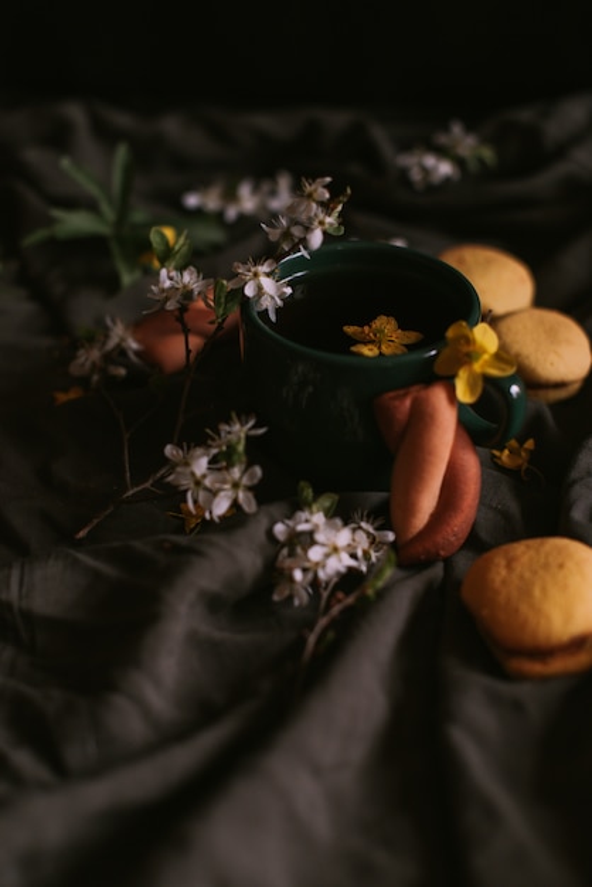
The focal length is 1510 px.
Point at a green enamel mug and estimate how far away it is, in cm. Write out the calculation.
Pixel: (346, 380)
Edge pixels: (258, 417), (476, 292)
Size in the image = sqrt((476 - 258)^2 + (417 - 292)^2) = 251 px
Real size: about 9.0 cm
Depth = focal length * real size / size in the image = 1510 * 9.0 / 251 = 54.1 cm
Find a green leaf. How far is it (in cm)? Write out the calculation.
Pixel: (122, 182)
Edge pixels: (119, 226), (123, 142)
Size in the image = sqrt((123 - 119)^2 + (226 - 142)^2) = 84 px
Real size: about 4.0 cm
Depth = focal length * real size / size in the image = 1510 * 4.0 / 84 = 71.9 cm
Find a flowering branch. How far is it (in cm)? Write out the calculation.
Pixel: (220, 305)
Edge pixels: (81, 537), (302, 180)
Size in the image = sqrt((302 - 81)^2 + (537 - 180)^2) = 420 px
Real size: about 15.1 cm
Depth = focal length * real size / size in the image = 1510 * 15.1 / 420 = 54.3 cm
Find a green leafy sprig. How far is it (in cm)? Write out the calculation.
Pixel: (119, 218)
Edge pixels: (50, 208), (223, 241)
Size in the image = sqrt((223 - 50)^2 + (241 - 208)^2) = 176 px
Real size: about 8.3 cm
Depth = focal length * real size / size in the image = 1510 * 8.3 / 176 = 71.2 cm
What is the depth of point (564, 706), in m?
0.485
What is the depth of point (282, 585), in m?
0.511
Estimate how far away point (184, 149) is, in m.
0.782
